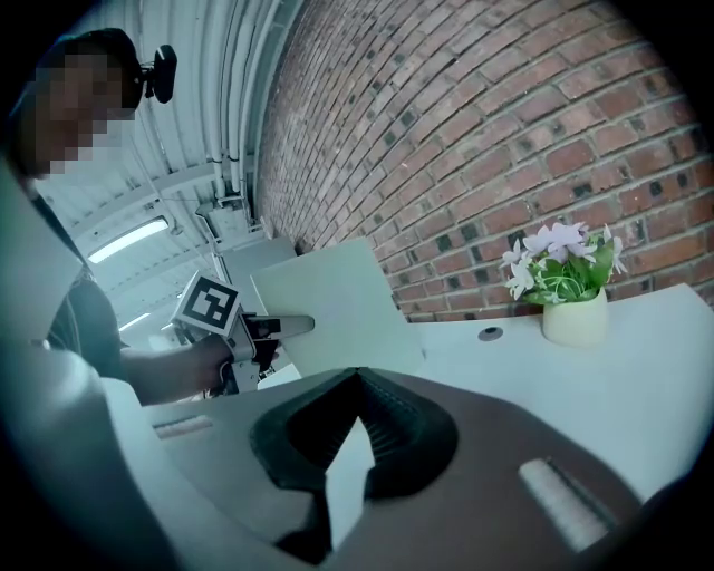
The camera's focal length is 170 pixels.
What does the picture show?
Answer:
A fisheye view of a white table by a brick wall, with a potted flowering plant and a person on the left holding a device with a black-and-white marker.
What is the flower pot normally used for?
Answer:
Holding a plant
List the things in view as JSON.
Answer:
["person", "head-mounted device", "handheld device with a marker cube", "pale panel", "white table", "potted flowers", "brick wall", "ceiling light", "pipes"]
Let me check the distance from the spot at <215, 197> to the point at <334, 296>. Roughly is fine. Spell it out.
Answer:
Two hundred eighty-three centimetres.
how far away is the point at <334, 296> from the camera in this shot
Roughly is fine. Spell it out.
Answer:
Thirty centimetres.
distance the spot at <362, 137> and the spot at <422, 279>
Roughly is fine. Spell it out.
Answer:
Fifty-three centimetres.
